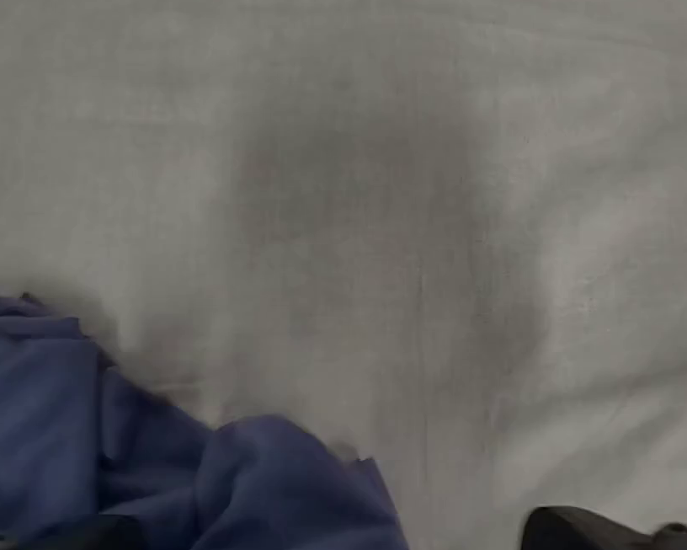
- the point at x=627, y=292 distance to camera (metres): 0.171
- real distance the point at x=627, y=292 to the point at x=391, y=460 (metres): 0.115
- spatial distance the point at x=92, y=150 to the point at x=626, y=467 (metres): 0.238
